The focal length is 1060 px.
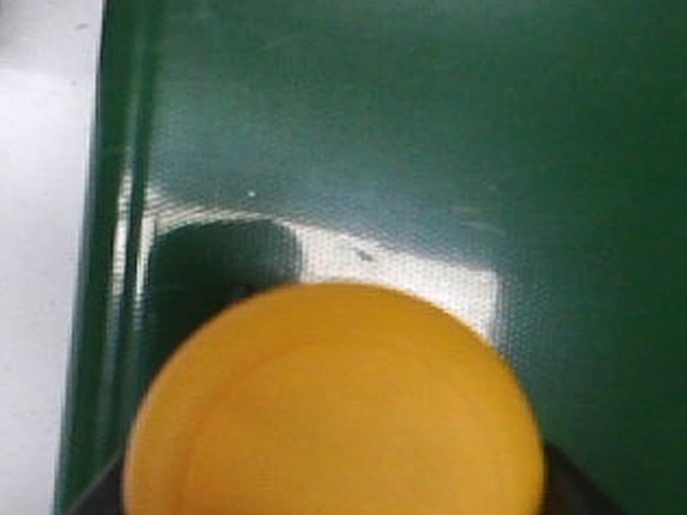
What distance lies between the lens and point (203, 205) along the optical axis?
170 millimetres

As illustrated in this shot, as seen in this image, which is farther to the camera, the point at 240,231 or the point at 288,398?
the point at 240,231

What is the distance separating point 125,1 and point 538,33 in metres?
0.07

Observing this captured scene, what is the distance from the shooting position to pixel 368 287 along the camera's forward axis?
0.12 meters

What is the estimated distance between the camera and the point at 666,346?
178 mm

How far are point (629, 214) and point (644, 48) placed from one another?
0.090 ft

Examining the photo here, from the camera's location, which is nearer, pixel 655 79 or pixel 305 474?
pixel 305 474

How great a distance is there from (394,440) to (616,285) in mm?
86

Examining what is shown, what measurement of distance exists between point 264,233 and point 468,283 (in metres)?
0.04

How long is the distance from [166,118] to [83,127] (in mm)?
73

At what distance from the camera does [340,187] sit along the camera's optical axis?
0.17 metres

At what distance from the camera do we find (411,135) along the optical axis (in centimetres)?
17.4

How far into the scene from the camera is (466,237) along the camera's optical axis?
0.574 feet

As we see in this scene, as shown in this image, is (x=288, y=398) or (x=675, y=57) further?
(x=675, y=57)

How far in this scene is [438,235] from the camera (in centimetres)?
17.5

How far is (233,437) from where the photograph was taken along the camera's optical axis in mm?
101

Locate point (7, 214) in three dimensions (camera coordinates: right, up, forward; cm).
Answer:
(-7.4, 1.0, 23.4)

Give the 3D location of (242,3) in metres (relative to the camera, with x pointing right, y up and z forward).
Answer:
(-0.016, 0.041, 0.171)

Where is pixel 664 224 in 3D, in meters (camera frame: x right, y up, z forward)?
(0.053, 0.005, 0.179)

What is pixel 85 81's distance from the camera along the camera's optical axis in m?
0.24

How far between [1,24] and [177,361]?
0.15m
